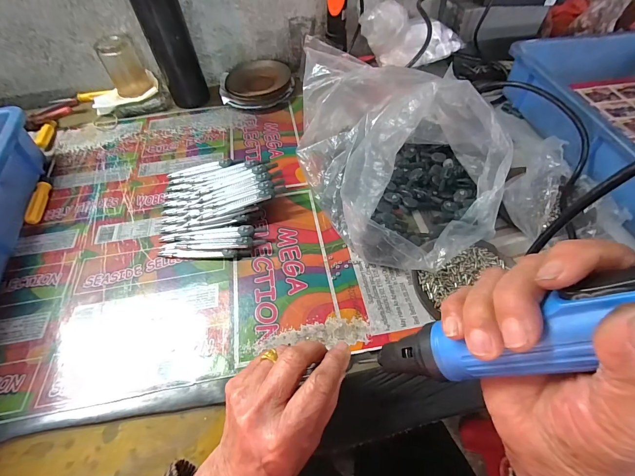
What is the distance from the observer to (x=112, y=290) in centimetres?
34.6

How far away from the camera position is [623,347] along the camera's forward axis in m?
0.10

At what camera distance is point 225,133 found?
50.5 cm

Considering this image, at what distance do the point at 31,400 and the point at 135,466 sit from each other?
121mm

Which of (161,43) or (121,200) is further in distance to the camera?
(161,43)

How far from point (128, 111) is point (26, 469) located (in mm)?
503

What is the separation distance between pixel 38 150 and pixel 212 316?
39.8cm

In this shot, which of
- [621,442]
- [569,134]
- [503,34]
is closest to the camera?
[621,442]

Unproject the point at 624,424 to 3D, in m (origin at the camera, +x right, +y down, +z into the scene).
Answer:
(0.115, 0.070, 0.115)

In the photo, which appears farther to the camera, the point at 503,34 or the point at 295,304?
the point at 503,34

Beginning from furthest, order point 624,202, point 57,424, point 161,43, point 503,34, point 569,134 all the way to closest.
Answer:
point 503,34, point 161,43, point 569,134, point 624,202, point 57,424

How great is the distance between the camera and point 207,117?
1.751ft

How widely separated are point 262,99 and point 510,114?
41.9 centimetres

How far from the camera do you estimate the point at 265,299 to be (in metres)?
0.33

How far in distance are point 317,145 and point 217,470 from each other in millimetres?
354

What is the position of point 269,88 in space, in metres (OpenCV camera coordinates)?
(-0.085, -0.266, 0.549)

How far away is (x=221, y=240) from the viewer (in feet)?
1.20

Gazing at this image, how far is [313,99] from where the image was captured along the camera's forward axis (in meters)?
0.41

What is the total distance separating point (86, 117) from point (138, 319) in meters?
0.43

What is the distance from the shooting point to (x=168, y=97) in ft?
1.81

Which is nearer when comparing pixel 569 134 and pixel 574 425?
pixel 574 425

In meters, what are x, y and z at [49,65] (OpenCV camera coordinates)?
(-0.457, -0.294, 0.525)

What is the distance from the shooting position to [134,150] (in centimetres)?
48.7
